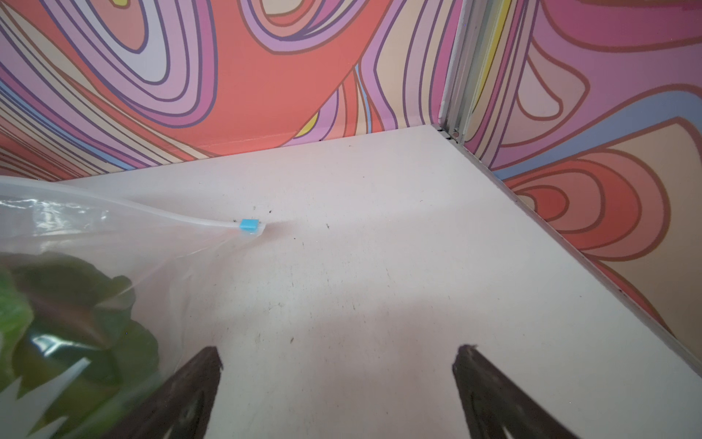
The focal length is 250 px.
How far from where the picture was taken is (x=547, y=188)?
299 millimetres

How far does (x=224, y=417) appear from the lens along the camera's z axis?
15.1cm

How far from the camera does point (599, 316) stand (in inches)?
7.00

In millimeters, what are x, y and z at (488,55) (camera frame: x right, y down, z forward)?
(220, -222, 357)

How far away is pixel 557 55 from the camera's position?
0.862 feet

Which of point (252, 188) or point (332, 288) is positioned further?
point (252, 188)

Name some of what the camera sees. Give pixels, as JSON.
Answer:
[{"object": "zipper strip", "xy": [152, 212]}]

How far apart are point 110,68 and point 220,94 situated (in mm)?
135

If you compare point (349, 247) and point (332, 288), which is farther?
point (349, 247)

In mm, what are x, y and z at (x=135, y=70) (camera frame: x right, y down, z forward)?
(-274, -189, 334)

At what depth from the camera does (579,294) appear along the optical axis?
191mm

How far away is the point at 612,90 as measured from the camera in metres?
0.221

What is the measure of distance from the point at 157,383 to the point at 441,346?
0.175m

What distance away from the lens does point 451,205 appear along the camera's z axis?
269 mm

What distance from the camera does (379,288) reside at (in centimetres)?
20.5

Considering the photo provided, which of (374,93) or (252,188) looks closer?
(252,188)

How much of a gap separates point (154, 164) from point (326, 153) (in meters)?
0.291

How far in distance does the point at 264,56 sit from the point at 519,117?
355mm
